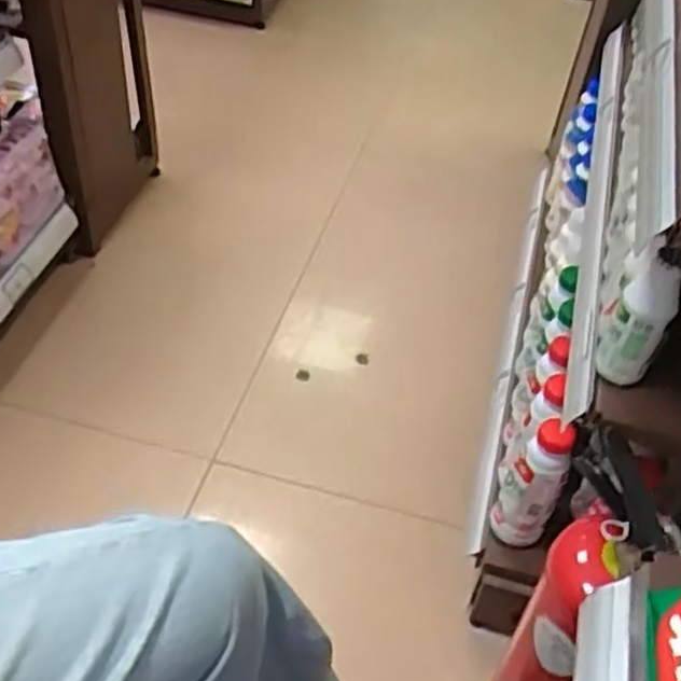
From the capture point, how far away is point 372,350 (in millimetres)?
1416

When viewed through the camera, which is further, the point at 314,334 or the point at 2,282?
the point at 314,334

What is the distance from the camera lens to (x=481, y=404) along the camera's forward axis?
1.356 metres

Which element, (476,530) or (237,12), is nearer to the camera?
(476,530)

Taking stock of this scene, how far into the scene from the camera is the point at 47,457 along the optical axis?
120.4 centimetres

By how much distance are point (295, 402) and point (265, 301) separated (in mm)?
207

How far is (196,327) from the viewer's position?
1.435 meters

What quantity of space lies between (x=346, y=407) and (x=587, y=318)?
1.756 ft

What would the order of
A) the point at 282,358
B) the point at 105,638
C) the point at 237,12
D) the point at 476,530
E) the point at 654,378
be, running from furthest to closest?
the point at 237,12
the point at 282,358
the point at 476,530
the point at 654,378
the point at 105,638

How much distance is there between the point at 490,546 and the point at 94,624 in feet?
2.050

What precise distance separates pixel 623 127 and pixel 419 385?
513mm

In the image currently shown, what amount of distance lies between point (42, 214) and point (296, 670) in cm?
89.3

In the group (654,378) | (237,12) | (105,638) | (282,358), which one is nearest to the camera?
(105,638)

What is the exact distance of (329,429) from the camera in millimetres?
1317

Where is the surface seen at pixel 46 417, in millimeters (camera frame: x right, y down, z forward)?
(-427, 112, 1219)

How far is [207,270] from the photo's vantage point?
4.853ft

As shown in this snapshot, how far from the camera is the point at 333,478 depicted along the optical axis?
4.132ft

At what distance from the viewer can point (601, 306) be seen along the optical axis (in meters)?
0.849

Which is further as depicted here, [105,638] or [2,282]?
[2,282]

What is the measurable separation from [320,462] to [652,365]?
2.003 feet

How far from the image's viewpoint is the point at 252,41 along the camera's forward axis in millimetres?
2139

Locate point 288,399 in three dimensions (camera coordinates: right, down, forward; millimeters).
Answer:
(-83, 94, 1326)

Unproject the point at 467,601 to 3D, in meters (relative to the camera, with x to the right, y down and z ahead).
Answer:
(0.162, 0.334, 1.048)
